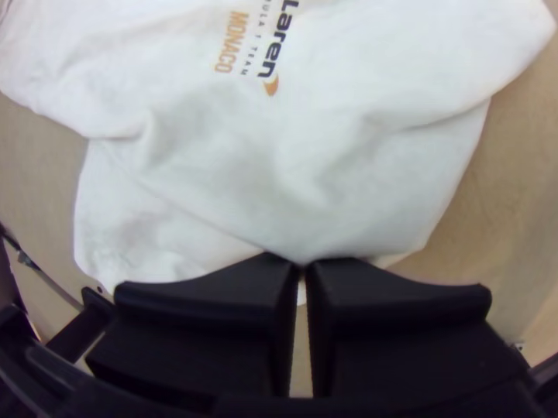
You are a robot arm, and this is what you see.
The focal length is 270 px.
- what is distance of the point at 172,46 to the camera
- Close to 113 millimeters.
- what is distance of the point at 232,112 to the camera
- Close to 116 millimeters.
- what is distance of the point at 108,73 to the camera
- Close to 116 millimeters.
- what is distance of the point at 366,277 to the camera
- Close to 64 millimeters.
- what is distance of the point at 410,185 to the camera
- Close to 99 millimeters.
- what is distance of the point at 179,11 to the camera
- Close to 106 millimeters.
